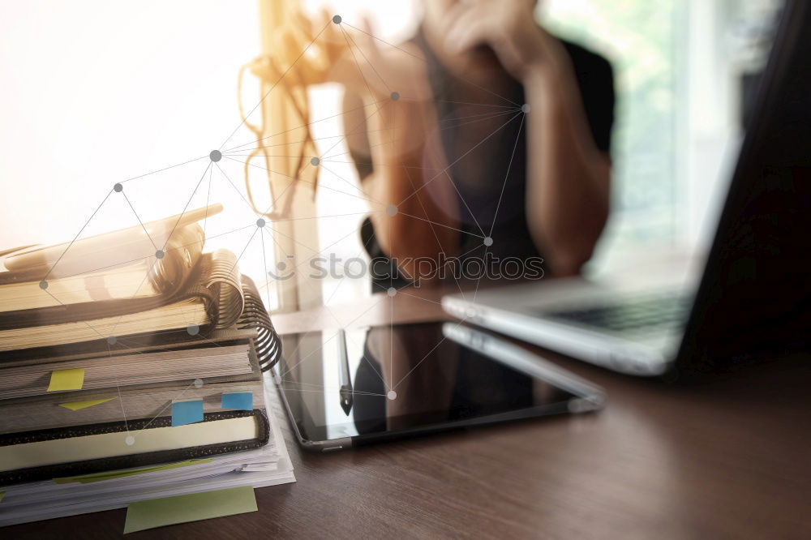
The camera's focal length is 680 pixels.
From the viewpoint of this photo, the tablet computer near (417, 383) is 49.1 centimetres away.
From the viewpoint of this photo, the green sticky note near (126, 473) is 36.1 centimetres away.
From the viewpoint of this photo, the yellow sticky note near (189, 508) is 36.1 centimetres away.
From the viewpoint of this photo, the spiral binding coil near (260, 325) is 42.1 centimetres away.
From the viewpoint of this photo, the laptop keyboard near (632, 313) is 68.1 centimetres away.
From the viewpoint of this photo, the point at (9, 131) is 39.5 centimetres away.
